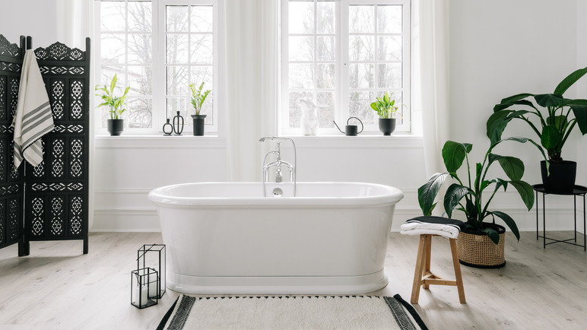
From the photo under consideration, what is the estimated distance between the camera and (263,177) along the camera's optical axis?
294cm

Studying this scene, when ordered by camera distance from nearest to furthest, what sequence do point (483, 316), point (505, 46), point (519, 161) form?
point (483, 316), point (519, 161), point (505, 46)

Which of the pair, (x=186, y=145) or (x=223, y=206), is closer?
(x=223, y=206)

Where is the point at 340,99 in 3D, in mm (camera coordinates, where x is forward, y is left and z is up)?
(4040, -449, 624)

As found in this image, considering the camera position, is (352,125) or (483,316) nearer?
(483,316)

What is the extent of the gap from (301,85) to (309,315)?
8.17 feet

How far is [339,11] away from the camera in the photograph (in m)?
4.01

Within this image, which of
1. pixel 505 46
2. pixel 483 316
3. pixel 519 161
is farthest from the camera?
pixel 505 46

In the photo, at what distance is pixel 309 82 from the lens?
406 cm

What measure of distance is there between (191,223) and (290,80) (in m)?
2.14

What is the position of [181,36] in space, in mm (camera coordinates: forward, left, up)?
(4021, 1070, 1222)

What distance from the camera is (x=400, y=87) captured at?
4.08 m

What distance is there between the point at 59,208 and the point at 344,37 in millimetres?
2837

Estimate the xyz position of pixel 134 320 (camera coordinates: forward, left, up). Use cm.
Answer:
(206, 77, -76)

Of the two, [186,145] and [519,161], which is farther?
[186,145]

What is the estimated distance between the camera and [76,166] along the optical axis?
10.2ft

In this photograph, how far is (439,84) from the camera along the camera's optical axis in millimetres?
3596

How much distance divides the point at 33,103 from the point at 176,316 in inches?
75.7

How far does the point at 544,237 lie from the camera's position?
3.27 meters

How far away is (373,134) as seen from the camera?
4.05 m

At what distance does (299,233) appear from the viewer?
7.70 ft

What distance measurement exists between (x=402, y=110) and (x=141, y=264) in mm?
2697

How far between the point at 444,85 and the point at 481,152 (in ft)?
2.35
